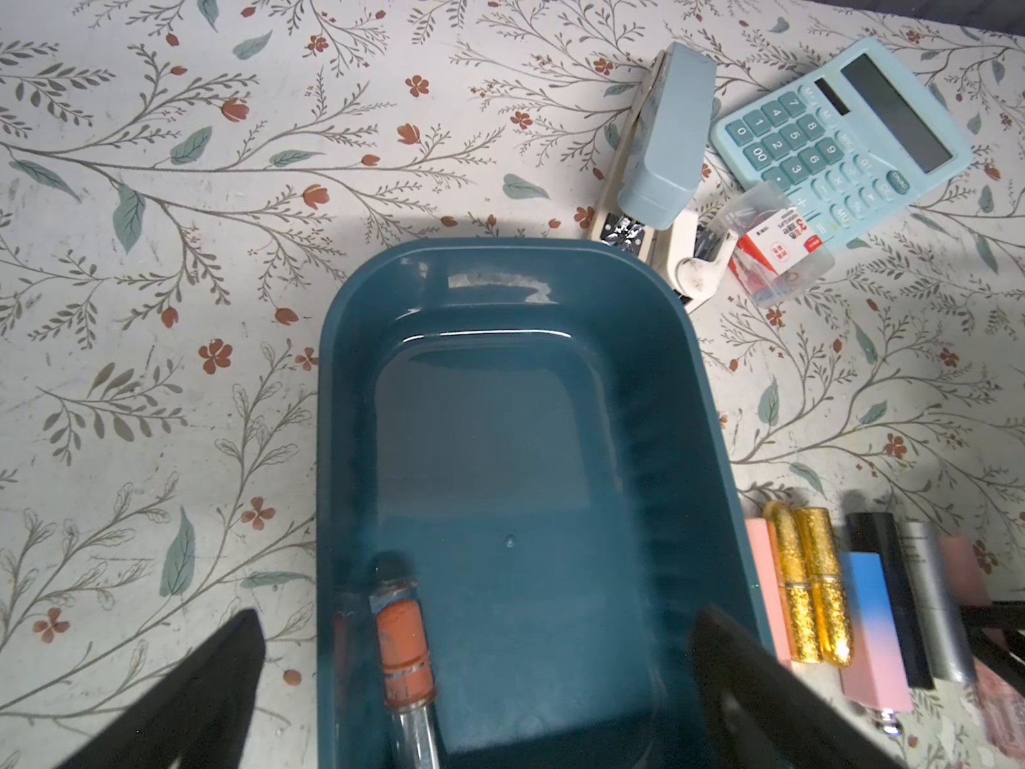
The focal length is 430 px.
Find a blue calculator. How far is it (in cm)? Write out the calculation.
Pixel: (855, 140)
Edges: (799, 79), (887, 218)
Size in pixels = √((887 − 799)² + (218 − 79)²) = 165 px
Physical size ≈ 11.8 cm
Distance from the camera = focal length × physical size / size in pixels = 430 × 11.8 / 165 = 30.8 cm
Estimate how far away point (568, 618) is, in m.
0.21
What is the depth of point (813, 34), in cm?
38.5
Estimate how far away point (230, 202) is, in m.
0.25
